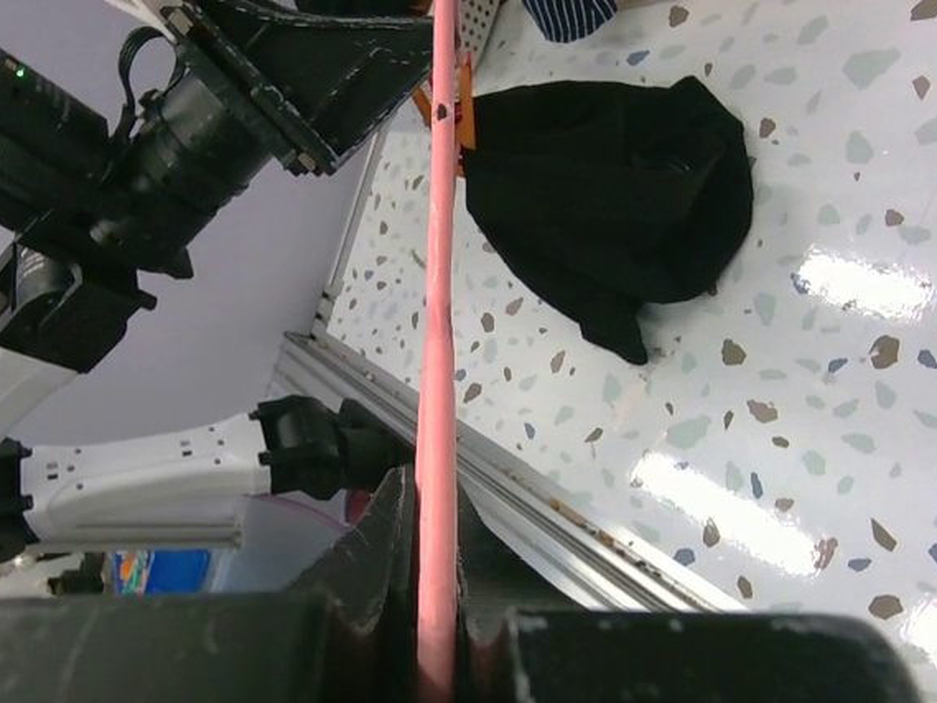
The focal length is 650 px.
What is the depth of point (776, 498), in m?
0.40
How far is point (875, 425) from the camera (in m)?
0.36
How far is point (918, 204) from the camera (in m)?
0.36
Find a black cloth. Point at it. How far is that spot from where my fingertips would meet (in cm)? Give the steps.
Where the fingertips would meet: at (425, 483), depth ≈ 14.9 cm
Black cloth: at (610, 193), depth ≈ 42.8 cm
Forward = object depth − fingertip depth = 42.8 − 14.9 = 27.9 cm
Right of the fingertips ≈ 12.0 cm
Down from the fingertips ≈ -15.8 cm
Straight-line distance = √(forward² + right² + down²) = √(27.9² + 12.0² + (-15.8)²) = 34.2 cm
